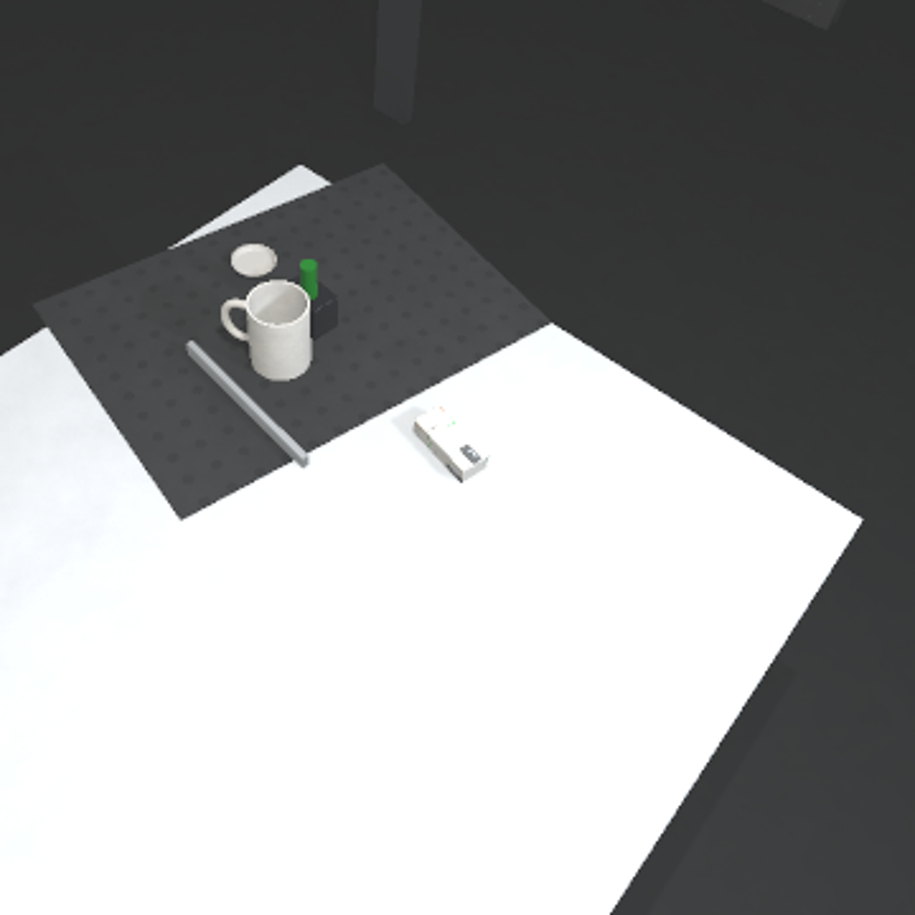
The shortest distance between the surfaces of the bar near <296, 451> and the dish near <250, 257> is 138 millimetres.
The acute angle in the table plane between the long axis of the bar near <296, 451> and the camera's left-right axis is 46°.
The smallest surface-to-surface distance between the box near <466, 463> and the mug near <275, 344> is 160 millimetres.
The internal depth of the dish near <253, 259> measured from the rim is 7 millimetres.
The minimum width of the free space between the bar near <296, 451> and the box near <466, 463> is 133 millimetres.
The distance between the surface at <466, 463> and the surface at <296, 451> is 196 millimetres.
